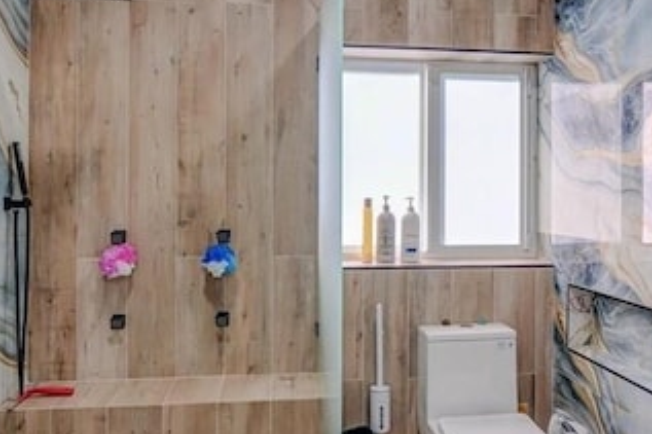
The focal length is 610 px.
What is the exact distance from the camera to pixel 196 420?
2.39 m

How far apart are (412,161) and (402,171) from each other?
71 millimetres

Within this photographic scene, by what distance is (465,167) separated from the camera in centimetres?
287

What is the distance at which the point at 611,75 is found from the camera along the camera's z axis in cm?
221

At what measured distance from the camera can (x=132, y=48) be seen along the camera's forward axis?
8.52 ft

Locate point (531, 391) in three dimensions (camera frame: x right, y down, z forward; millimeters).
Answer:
(936, 786, 2701)

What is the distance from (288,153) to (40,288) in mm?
1151

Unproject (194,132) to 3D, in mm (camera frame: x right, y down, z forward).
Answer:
(-549, -363, 2625)

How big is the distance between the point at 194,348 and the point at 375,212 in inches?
38.8

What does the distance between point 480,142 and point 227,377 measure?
1.57m

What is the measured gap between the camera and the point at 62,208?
2597 mm

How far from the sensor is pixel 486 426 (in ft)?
7.86

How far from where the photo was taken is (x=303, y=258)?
2.67 meters

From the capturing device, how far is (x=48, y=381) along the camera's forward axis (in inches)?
103

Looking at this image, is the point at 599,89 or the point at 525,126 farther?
the point at 525,126

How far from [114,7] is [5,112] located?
24.1 inches

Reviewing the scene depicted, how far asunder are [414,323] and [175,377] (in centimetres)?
104

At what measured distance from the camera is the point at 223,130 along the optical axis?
8.64 ft

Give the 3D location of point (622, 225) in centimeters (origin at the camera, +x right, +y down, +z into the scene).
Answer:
(109, 3, 214)
